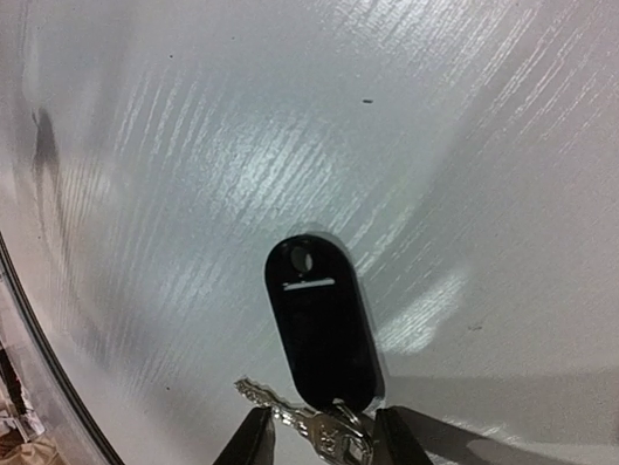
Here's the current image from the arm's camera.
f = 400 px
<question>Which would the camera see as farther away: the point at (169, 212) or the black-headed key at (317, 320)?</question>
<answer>point at (169, 212)</answer>
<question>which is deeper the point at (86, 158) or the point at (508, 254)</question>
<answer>point at (86, 158)</answer>
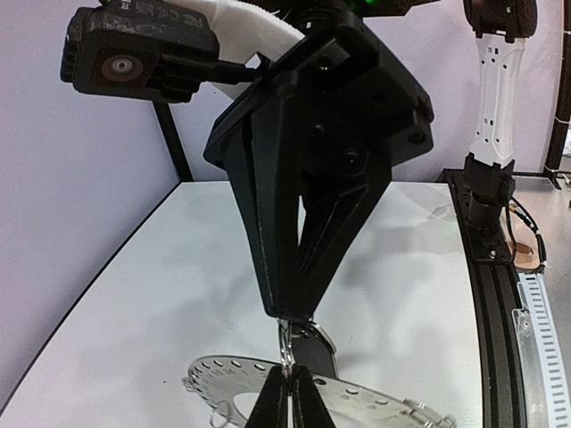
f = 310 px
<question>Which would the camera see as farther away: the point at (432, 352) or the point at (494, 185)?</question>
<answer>point at (494, 185)</answer>
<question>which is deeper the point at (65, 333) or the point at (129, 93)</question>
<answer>point at (65, 333)</answer>
